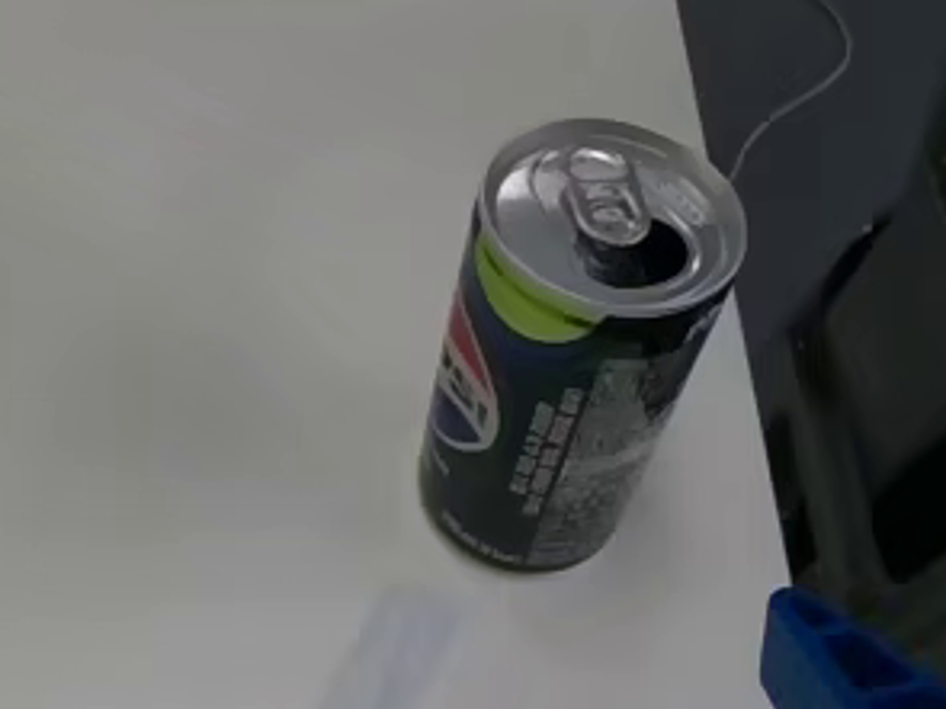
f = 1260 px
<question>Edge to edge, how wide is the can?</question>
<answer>0.049m.</answer>
